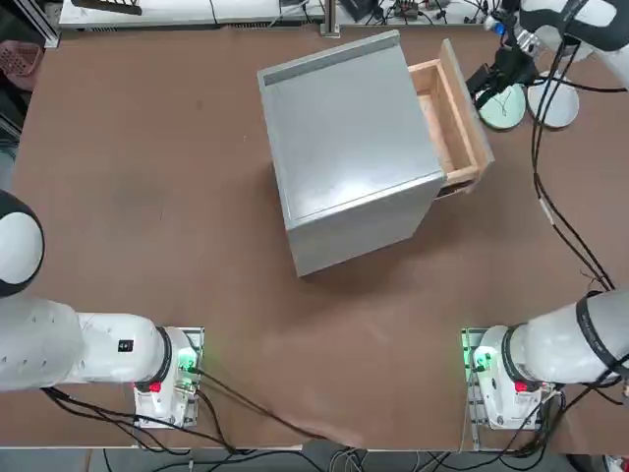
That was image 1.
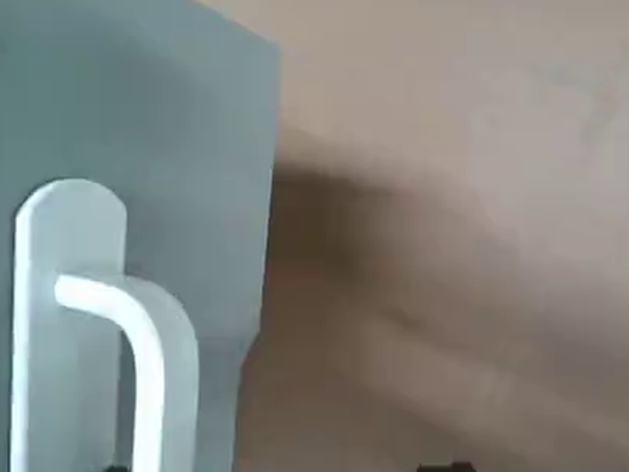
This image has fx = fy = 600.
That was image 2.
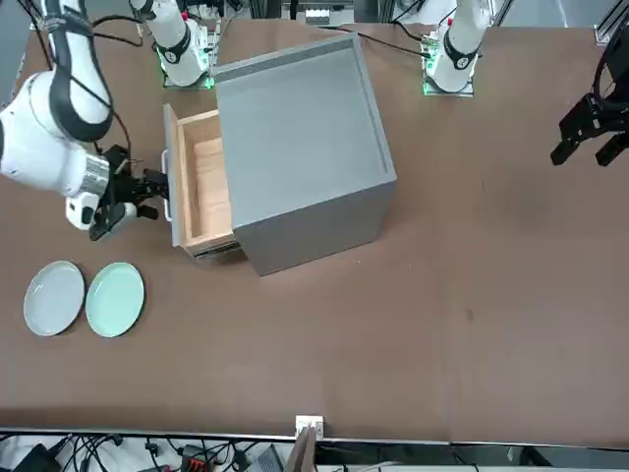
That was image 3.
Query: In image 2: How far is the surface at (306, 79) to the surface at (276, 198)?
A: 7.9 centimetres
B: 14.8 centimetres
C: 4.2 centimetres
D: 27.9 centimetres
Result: A
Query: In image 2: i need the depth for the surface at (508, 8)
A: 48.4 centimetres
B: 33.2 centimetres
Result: B
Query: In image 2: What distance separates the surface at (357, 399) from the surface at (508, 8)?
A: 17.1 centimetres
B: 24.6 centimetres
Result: B
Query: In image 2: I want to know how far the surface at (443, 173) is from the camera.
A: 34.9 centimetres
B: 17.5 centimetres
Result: A
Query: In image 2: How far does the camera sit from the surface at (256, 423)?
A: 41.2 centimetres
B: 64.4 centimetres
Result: A
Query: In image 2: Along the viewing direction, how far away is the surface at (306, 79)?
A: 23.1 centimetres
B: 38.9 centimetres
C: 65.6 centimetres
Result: B
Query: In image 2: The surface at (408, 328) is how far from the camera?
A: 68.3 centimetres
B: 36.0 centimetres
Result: B
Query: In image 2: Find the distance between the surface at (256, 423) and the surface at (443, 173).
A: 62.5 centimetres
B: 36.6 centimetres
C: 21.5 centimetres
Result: C
